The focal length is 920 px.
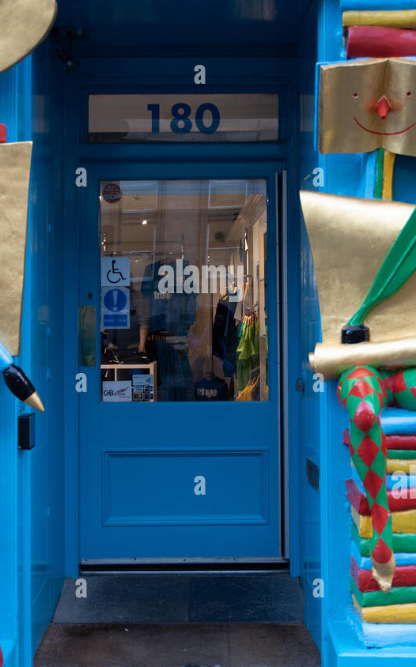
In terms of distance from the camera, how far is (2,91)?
4076 millimetres

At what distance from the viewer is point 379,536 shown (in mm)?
3820

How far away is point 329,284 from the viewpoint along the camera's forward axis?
395 cm

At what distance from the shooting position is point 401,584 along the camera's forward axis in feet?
12.8

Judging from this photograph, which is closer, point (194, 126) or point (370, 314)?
point (370, 314)

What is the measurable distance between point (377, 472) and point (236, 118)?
2.75 m

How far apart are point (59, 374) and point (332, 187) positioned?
2200 mm

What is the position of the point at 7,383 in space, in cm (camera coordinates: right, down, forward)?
(-81, 20, 370)

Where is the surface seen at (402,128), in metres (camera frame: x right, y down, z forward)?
(0.84, -0.89, 3.95)

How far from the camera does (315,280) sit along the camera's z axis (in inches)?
171

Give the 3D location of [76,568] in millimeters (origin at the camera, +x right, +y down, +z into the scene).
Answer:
(-807, 1440, 5633)

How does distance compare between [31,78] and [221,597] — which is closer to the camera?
[31,78]

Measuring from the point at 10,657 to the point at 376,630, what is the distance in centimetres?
159

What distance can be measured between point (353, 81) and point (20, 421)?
2096 millimetres

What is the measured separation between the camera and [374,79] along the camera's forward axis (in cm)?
391

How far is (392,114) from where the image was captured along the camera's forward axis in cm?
396

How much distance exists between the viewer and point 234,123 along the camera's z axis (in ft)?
18.7

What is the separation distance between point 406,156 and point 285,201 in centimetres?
160

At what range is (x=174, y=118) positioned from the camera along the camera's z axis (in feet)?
18.6

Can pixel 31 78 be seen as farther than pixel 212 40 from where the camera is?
No

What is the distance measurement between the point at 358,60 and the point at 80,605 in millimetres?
3361
